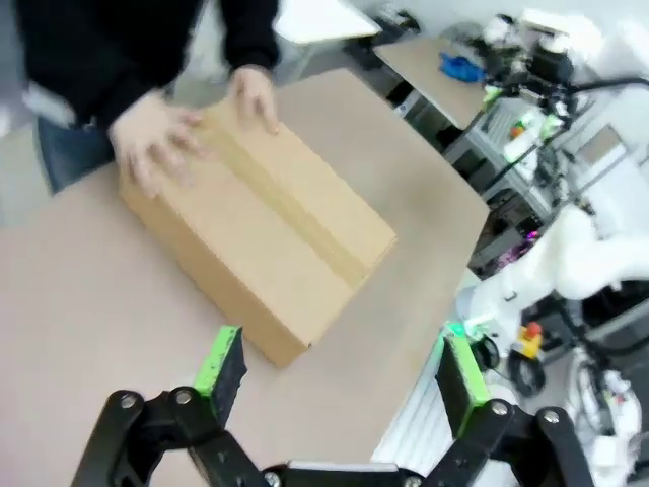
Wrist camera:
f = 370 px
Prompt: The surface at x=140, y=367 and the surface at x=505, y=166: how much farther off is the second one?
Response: 113.2 cm.

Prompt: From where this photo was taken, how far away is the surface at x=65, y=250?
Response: 42.1 cm.

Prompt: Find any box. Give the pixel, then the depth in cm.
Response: x=265, y=233, 45.3 cm

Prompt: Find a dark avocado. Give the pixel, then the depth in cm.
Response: I can't answer that: there isn't a dark avocado in the photo.

